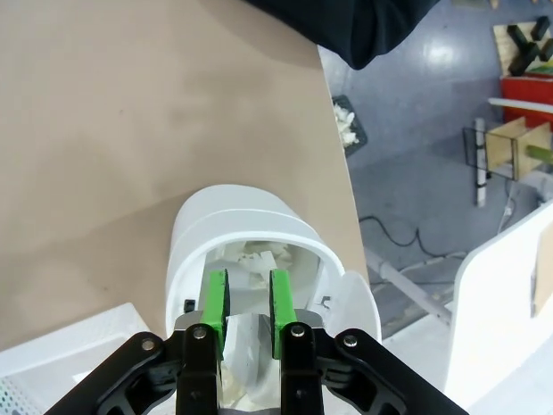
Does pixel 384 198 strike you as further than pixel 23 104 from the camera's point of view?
Yes

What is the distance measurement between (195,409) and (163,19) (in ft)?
1.01

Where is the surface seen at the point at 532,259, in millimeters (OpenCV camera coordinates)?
(568, 109, 555)

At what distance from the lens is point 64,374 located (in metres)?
0.33

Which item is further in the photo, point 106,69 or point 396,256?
point 396,256

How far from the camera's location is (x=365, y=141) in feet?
4.16

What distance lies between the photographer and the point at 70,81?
25.1 centimetres

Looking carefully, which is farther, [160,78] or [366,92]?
[366,92]

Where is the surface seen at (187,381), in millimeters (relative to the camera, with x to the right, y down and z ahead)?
(-25, 49, 80)

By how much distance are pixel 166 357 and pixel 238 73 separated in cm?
26.7

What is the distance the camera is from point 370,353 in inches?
3.66

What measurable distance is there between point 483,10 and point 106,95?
1.92 metres

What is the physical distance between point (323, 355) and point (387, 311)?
5.846ft

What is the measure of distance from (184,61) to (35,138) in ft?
0.56

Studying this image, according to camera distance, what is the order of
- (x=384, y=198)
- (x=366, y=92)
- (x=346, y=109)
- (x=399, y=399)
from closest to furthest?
1. (x=399, y=399)
2. (x=346, y=109)
3. (x=366, y=92)
4. (x=384, y=198)

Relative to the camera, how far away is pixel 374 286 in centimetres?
160.4

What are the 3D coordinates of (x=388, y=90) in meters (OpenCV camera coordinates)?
(0.483, -0.509, 1.291)

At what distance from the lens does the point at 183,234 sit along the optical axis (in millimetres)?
237

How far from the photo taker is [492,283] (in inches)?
20.76

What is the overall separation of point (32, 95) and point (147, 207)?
172 mm

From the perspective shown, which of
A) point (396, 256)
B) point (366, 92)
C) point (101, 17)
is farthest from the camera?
point (396, 256)

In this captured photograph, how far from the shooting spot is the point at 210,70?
286 mm

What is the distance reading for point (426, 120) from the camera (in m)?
1.39
